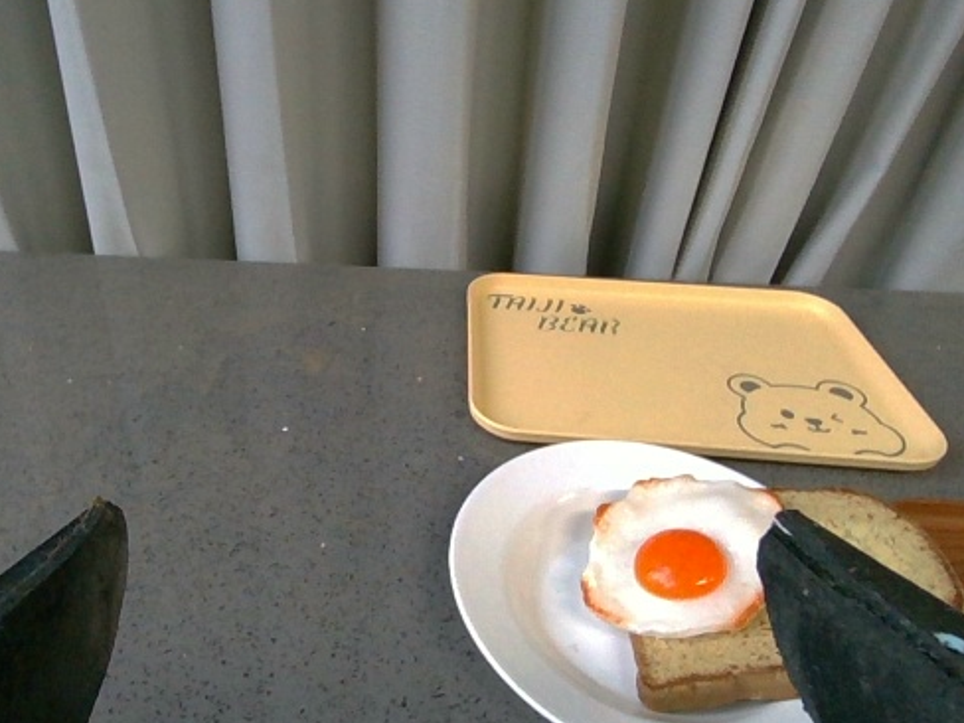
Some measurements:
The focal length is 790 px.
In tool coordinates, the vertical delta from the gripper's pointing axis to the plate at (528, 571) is 225 millimeters down.
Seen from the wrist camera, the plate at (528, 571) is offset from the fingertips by 75 millimeters right.
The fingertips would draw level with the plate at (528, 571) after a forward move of 220 millimeters.
